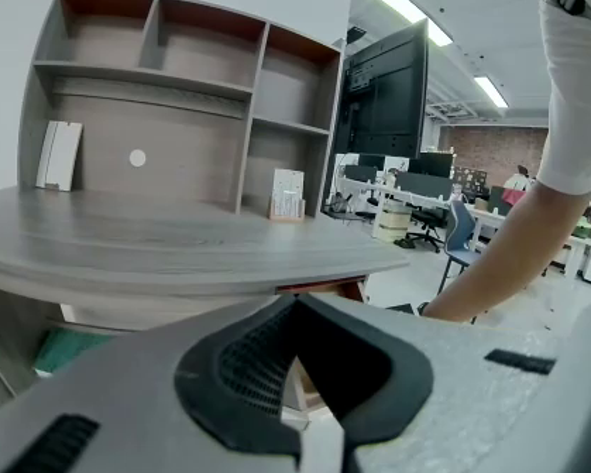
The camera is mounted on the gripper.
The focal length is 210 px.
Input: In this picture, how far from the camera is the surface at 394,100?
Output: Roughly 85.9 centimetres from the viewpoint.
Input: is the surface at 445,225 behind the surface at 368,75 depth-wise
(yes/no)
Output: yes
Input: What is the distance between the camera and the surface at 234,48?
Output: Looks like 48.5 centimetres.
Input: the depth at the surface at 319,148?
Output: Its depth is about 64.8 centimetres.
